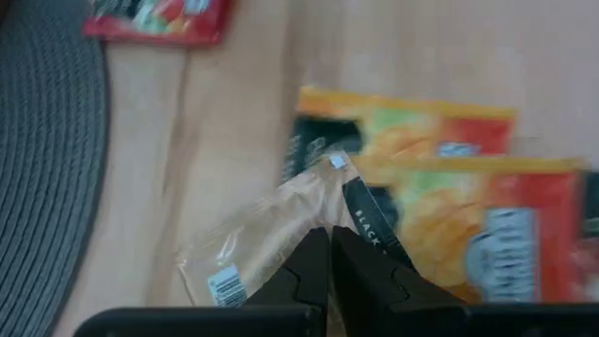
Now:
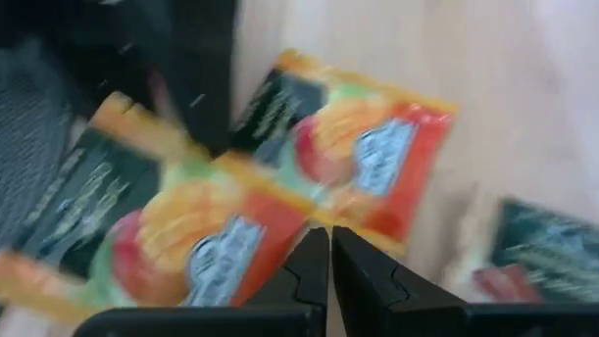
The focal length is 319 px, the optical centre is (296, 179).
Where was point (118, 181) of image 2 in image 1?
moved
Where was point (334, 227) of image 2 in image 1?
on the gripper
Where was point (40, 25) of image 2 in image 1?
moved
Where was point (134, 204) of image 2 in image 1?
moved
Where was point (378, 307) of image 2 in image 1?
on the gripper
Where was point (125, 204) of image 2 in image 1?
moved
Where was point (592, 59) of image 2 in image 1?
out of view
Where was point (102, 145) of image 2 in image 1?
moved
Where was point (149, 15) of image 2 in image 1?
moved
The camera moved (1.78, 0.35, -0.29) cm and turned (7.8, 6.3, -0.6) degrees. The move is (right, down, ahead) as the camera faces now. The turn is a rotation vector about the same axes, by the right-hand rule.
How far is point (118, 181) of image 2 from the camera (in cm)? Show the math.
In image 1: it moved, so can't triangulate
Depth: about 11.0 cm
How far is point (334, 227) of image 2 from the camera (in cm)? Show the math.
In image 1: it moves with the camera, so can't triangulate
Depth: about 10.4 cm
